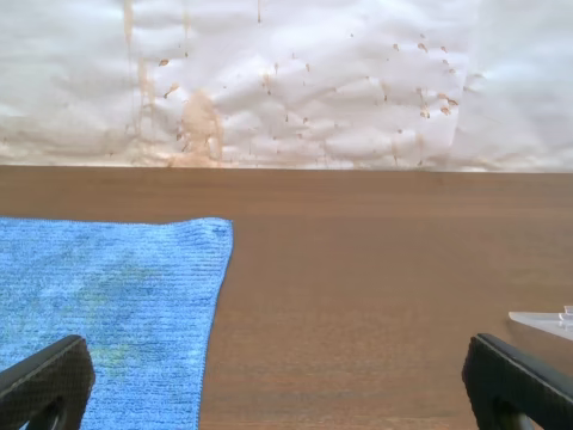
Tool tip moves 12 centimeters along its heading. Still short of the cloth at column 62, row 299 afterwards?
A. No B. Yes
B.
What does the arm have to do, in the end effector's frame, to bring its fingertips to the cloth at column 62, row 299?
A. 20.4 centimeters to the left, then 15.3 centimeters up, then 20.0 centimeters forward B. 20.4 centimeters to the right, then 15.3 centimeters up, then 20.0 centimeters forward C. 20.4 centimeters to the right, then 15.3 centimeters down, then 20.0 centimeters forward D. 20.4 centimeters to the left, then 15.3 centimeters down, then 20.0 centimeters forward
D.
